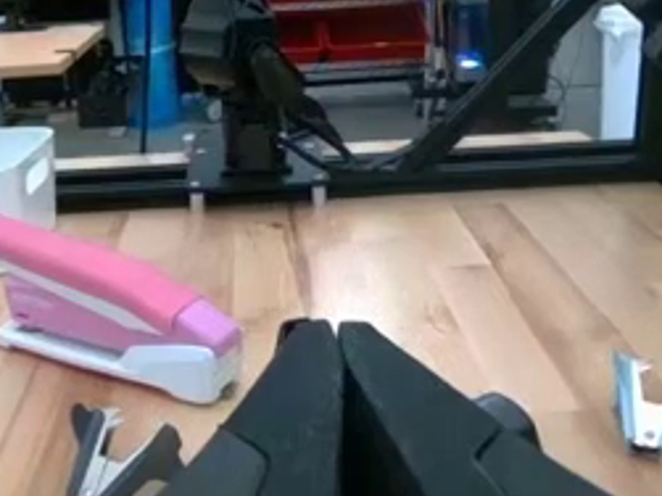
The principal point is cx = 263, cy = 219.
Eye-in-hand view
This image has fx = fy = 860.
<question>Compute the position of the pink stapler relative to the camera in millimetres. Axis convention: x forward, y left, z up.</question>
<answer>474, 86, -53</answer>
